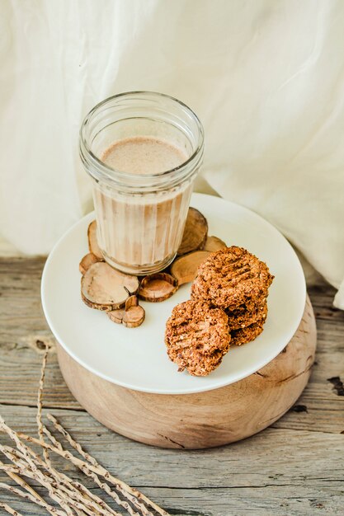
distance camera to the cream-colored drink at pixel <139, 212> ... 0.676 metres
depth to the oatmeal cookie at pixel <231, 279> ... 0.671 metres
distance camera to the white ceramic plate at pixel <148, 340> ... 0.695 metres
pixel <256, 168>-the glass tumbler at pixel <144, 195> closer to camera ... the glass tumbler at pixel <144, 195>
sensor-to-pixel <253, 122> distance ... 0.748 metres
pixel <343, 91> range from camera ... 0.711 metres
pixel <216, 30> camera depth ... 0.702 metres
